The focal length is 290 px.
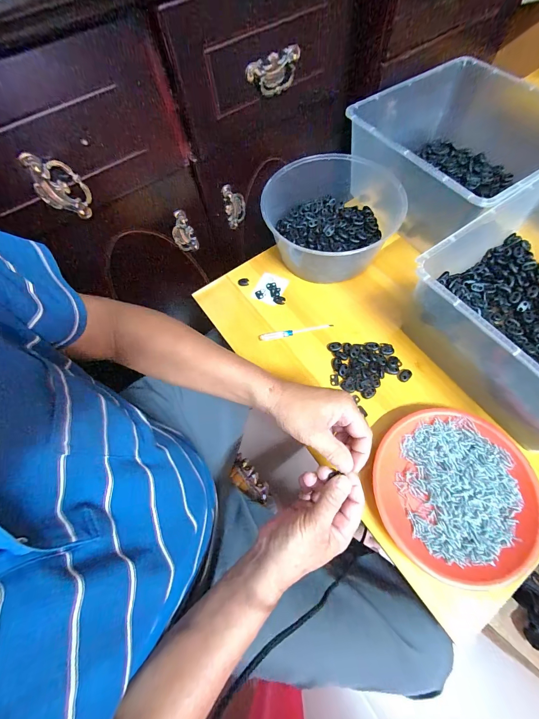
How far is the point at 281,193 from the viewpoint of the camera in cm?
51.7

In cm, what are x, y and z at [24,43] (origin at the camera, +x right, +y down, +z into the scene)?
(-23.2, -30.0, 28.3)

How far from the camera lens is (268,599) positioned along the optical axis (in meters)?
0.273

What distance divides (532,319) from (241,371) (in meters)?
0.463

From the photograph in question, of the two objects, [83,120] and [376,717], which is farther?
[376,717]

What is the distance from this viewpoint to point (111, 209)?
44.4 centimetres

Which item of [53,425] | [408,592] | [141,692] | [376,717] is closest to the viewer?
[53,425]

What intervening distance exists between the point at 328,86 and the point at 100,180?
410mm

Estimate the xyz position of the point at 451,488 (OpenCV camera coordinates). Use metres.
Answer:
(0.232, 0.163, 0.353)

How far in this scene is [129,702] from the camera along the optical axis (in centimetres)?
26.8

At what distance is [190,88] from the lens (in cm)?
39.6

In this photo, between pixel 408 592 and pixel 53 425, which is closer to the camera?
pixel 53 425

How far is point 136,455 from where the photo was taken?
0.300m

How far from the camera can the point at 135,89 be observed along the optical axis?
366mm

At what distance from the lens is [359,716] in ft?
2.289

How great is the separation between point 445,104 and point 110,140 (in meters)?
0.626

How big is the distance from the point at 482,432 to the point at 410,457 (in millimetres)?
101

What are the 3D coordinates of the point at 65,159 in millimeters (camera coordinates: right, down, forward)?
(-247, -244, 361)

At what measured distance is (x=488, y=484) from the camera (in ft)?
1.144

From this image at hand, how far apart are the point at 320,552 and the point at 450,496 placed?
19.0 cm

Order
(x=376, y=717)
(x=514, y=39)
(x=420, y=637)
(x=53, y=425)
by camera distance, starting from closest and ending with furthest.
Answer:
1. (x=53, y=425)
2. (x=420, y=637)
3. (x=376, y=717)
4. (x=514, y=39)

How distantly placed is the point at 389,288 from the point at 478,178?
12.99 inches
